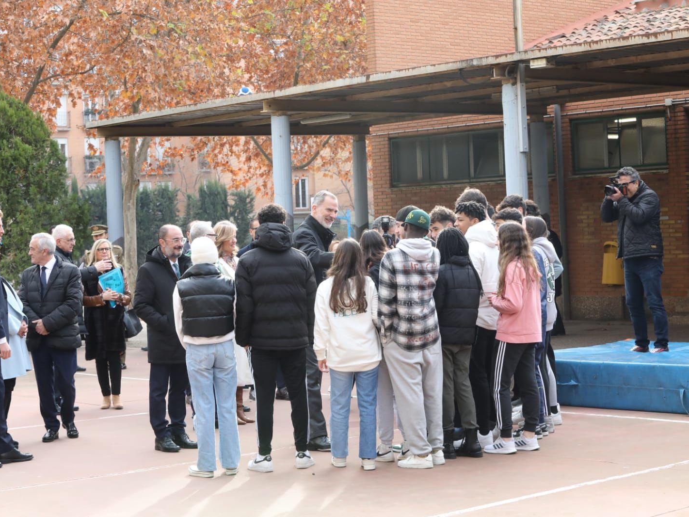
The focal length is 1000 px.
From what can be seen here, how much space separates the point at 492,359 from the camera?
788cm

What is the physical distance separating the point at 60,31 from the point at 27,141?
8439 mm

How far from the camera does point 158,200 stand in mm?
46892

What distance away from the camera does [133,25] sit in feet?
79.0

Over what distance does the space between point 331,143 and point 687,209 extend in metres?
18.8

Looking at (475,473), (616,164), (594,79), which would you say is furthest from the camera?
(616,164)

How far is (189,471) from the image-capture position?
742cm

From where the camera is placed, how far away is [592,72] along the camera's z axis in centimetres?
1343

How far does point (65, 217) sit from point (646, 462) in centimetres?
1184

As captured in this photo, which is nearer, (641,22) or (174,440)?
(174,440)

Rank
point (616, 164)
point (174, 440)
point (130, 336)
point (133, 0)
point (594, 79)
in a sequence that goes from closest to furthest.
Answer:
point (174, 440)
point (130, 336)
point (594, 79)
point (616, 164)
point (133, 0)

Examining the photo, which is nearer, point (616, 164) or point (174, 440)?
point (174, 440)

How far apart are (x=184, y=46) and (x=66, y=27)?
2.96m

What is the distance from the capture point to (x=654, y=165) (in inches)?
722

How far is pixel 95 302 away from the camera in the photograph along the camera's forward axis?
10.4 m

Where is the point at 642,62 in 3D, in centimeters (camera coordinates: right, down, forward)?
(390, -256, 1321)

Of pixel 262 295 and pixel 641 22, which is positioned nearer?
pixel 262 295

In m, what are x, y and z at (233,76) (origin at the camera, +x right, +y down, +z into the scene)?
(-3.35, -5.49, 30.23)

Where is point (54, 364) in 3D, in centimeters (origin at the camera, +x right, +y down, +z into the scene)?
(-266, 98, 917)

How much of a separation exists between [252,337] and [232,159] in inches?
2230

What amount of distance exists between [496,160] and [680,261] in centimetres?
447

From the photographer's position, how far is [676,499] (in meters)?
6.28

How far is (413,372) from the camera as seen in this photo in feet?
24.0
